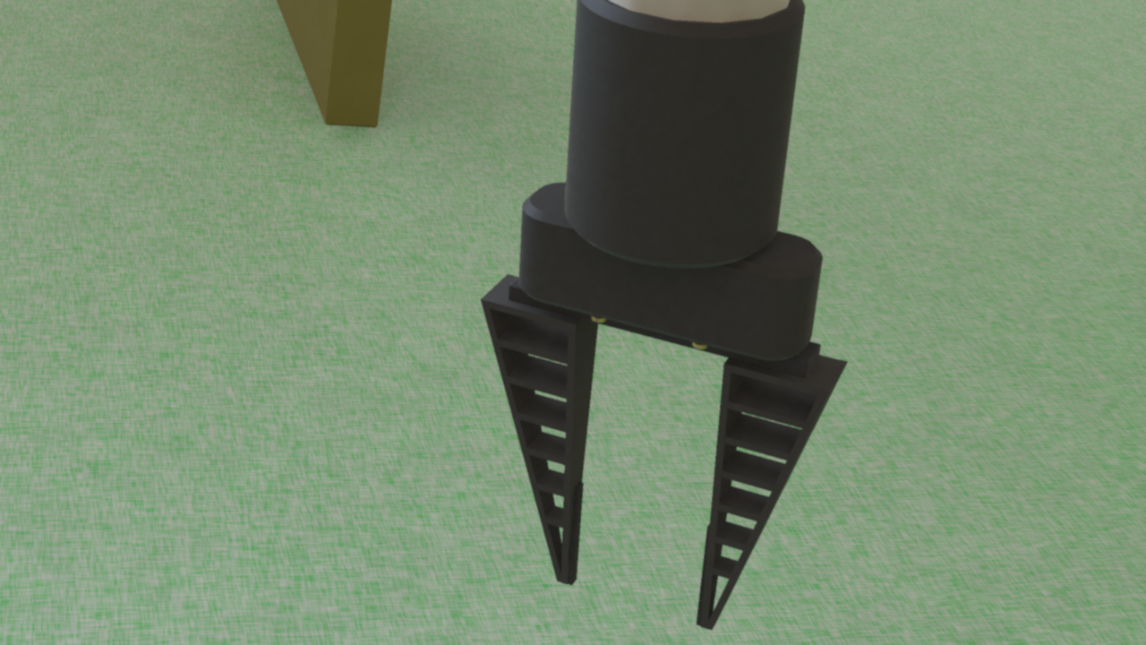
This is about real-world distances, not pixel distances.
**Question:** Pixel (375,440) is how far from pixel (716,376)?
**Answer:** 0.56 meters

**Question:** please estimate depth for pixel (716,376)
**Answer:** 2.55 meters

**Question:** Could you figure out which of pixel (375,440) and pixel (568,391) is farther away?
**Answer:** pixel (375,440)

**Question:** What's the depth of pixel (787,296) in this frame?
**Answer:** 0.53 meters

**Question:** Please verify whether the lens is less than 1 meter from pixel (498,420).
**Answer:** no

